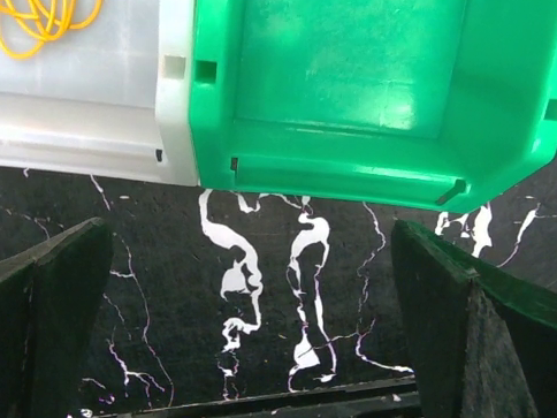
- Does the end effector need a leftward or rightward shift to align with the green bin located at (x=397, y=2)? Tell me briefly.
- From what I can see, right.
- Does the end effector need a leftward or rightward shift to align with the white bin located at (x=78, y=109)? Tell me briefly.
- From what I can see, left.
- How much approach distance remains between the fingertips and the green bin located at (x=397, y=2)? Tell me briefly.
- About 11.7 cm along the axis.
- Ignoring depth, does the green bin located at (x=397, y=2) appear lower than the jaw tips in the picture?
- No.
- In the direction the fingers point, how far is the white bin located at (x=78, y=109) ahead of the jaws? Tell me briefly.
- 8.3 cm from the fingertips.
